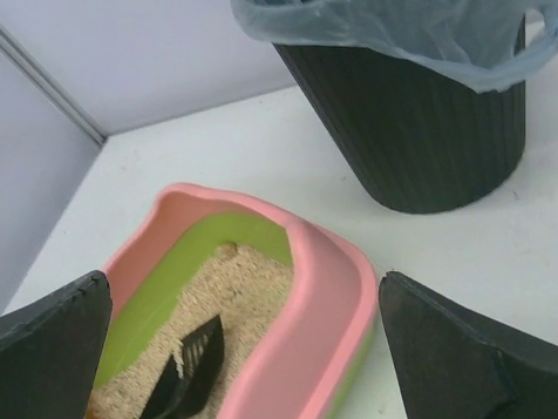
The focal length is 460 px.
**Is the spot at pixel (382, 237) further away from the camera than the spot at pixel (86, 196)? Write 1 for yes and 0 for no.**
0

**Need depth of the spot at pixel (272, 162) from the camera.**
Approximately 27.0 inches.

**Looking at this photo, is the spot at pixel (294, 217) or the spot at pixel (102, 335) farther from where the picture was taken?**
The spot at pixel (294, 217).

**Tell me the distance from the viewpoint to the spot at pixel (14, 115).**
Approximately 35.9 inches.

